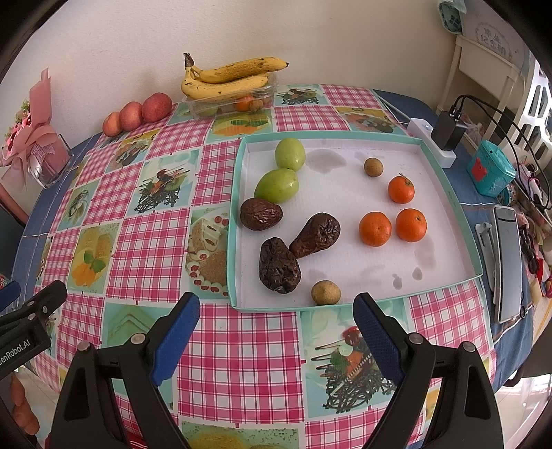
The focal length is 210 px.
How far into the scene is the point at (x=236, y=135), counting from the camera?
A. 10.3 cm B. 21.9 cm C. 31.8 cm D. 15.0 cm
C.
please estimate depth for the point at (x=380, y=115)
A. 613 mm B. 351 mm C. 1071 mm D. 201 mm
B.
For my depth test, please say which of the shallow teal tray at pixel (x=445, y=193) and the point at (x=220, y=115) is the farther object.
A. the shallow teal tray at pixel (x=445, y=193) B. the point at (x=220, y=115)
B.
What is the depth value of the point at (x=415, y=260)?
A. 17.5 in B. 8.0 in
B.
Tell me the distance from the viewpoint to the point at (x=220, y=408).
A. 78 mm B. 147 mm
B.
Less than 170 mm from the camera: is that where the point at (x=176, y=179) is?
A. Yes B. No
B.
